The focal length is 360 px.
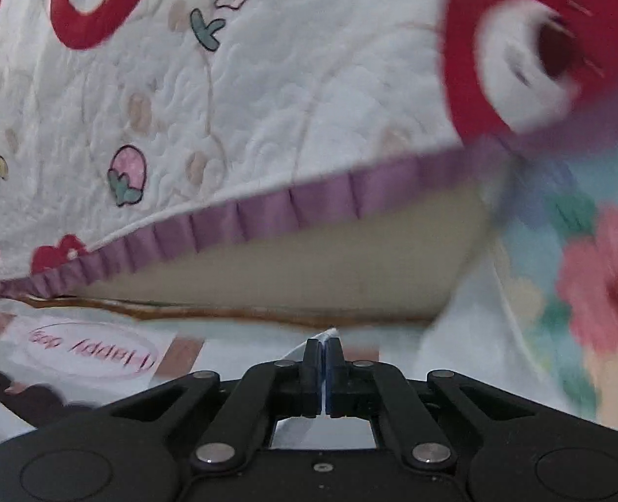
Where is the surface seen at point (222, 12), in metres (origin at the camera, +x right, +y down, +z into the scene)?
(-0.080, -0.217, 0.272)

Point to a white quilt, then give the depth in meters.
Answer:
[279, 87], 0.292 meters

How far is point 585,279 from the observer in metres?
0.267

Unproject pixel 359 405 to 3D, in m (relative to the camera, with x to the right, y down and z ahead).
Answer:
(0.013, 0.041, 0.090)

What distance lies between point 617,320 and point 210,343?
0.449 meters

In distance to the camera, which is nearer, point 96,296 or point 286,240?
point 286,240

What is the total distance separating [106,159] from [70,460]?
40.5 centimetres

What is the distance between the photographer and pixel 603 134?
0.209 m

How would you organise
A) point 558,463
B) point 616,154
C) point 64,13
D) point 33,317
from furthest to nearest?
1. point 33,317
2. point 64,13
3. point 616,154
4. point 558,463

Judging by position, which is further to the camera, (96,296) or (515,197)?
(96,296)

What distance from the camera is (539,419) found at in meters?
0.057

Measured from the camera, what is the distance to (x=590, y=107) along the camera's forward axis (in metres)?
0.201

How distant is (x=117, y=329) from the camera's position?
45.2cm

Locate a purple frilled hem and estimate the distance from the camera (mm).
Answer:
(279, 207), 335 mm

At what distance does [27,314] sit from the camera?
1.630ft

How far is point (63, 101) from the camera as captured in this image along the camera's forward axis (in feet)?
1.120

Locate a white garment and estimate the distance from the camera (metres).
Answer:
(92, 350), 0.417 metres

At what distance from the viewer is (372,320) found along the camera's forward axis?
1.364 ft

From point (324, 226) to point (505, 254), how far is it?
0.596 ft

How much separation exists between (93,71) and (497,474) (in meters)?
0.454
